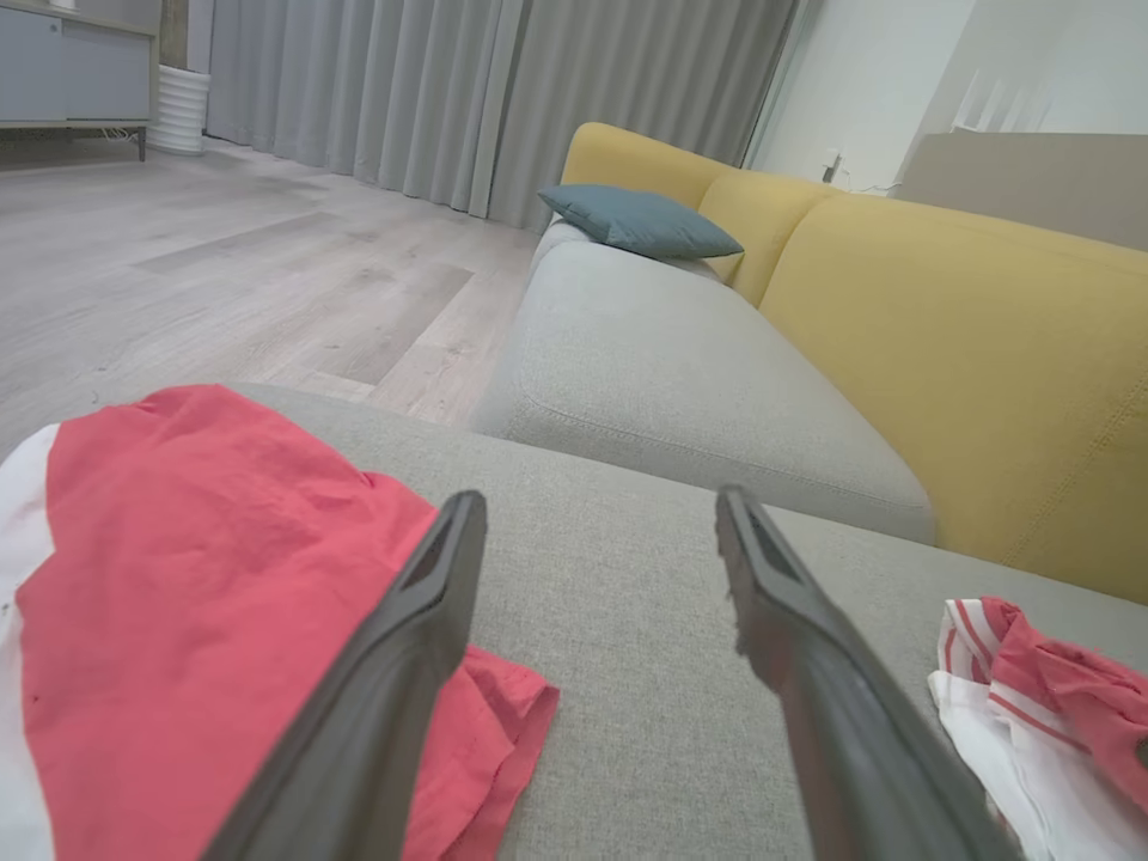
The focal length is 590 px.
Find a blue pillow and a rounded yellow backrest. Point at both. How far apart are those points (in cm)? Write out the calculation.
Blue pillow: pixel (636, 223), depth ~ 161.5 cm
Rounded yellow backrest: pixel (1104, 392), depth ~ 58.8 cm
Offset in the image plane ~ 71.4 cm
Depth offset = 161.5 - 58.8 = 102.7 cm
Straight-line distance = sqrt(offset in the image plane**2 + depth offset**2) = sqrt(71.4**2 + 102.7**2) = 125.1 cm
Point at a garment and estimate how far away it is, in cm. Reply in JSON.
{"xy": [184, 545], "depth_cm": 21.7}
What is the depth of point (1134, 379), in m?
0.569
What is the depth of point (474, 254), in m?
2.583
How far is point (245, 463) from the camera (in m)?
0.246
